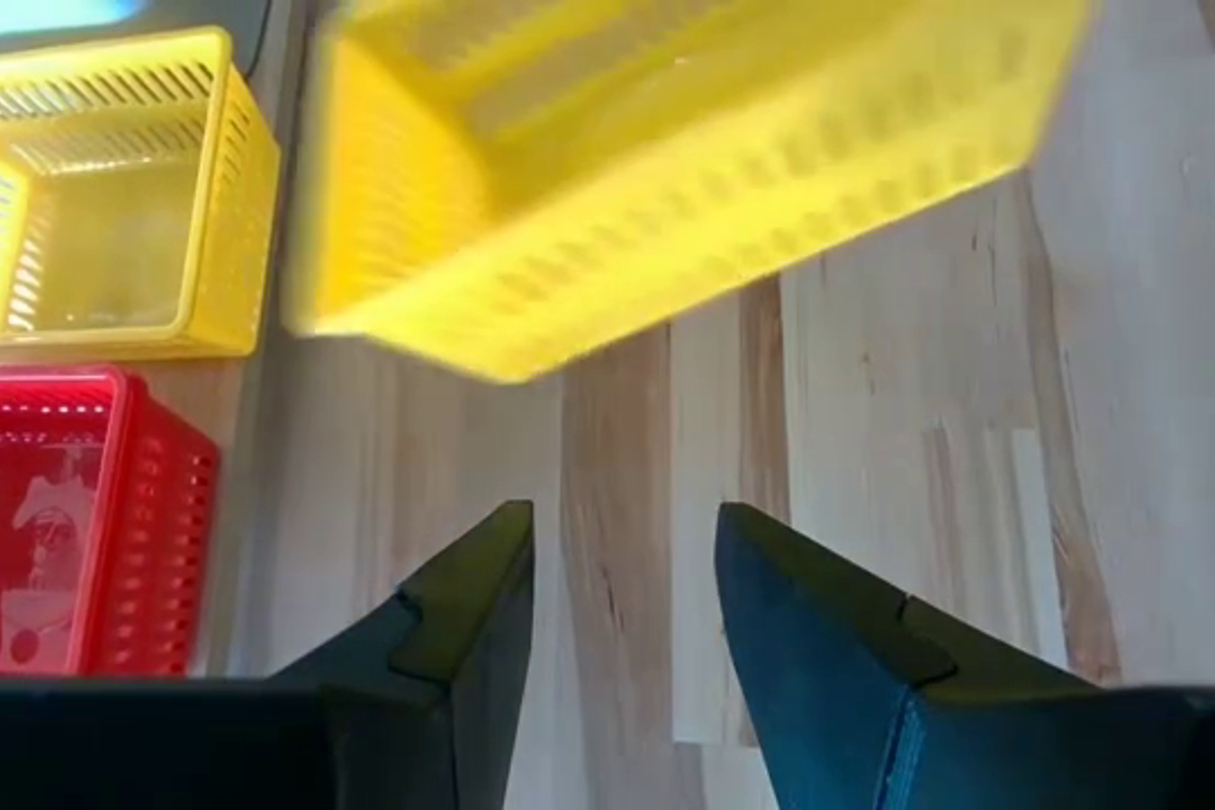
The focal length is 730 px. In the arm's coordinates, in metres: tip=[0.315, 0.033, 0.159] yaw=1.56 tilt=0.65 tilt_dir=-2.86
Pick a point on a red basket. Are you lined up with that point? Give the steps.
Red basket: pixel (34, 480)
Spot straight below the gripper: (701, 582)
Offset right in the image: about -0.290 m
Offset up in the image: about 0.047 m
Image right, in the arm's axes = (cos(yaw), sin(yaw)) = (cos(1.56), sin(1.56)) = (0.011, 1.000)
Image up, in the arm's axes = (-sin(yaw), cos(yaw)) = (-1.000, 0.011)
Move = offset right * image right + offset up * image up = -0.290 * (0.011, 1.000) + 0.047 * (-1.000, 0.011) = (-0.050, -0.289) m
Target = tip + move = (0.315, 0.033) + (-0.050, -0.289) = (0.265, -0.256) m
Length of the move = sqrt((-0.050)^2 + (-0.289)^2) = 0.293 m
Lined up (within 0.02 m)? 0.293 >= 0.02, so no
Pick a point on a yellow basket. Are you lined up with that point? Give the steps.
Yellow basket: pixel (64, 192)
Spot straight below the gripper: (701, 582)
Offset right in the image: about -0.308 m
Offset up in the image: about 0.196 m
Image right, in the arm's axes = (cos(yaw), sin(yaw)) = (cos(1.56), sin(1.56)) = (0.011, 1.000)
Image up, in the arm's axes = (-sin(yaw), cos(yaw)) = (-1.000, 0.011)
Move = offset right * image right + offset up * image up = -0.308 * (0.011, 1.000) + 0.196 * (-1.000, 0.011) = (-0.199, -0.306) m
Target = tip + move = (0.315, 0.033) + (-0.199, -0.306) = (0.116, -0.273) m
Length of the move = sqrt((-0.199)^2 + (-0.306)^2) = 0.365 m
Lined up (within 0.02 m)? 0.365 >= 0.02, so no
